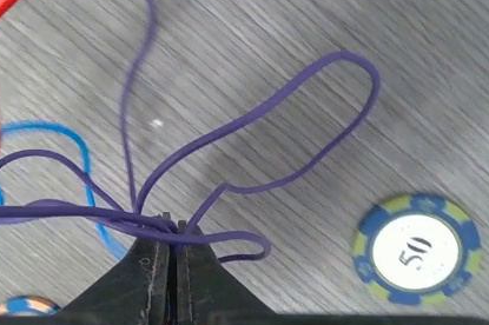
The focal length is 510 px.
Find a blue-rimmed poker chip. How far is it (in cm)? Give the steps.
Location: (417, 243)
Opposite edges: (353, 258), (480, 240)
Span in the image = √((480 − 353)² + (258 − 240)²) = 128 px
True span ≈ 4.1 cm
Distance from the camera = focal length × true span ÷ span in the image = 510 × 4.1 ÷ 128 = 16.3 cm
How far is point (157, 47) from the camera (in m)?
0.169
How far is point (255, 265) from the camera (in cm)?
18.4
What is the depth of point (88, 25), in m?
0.171
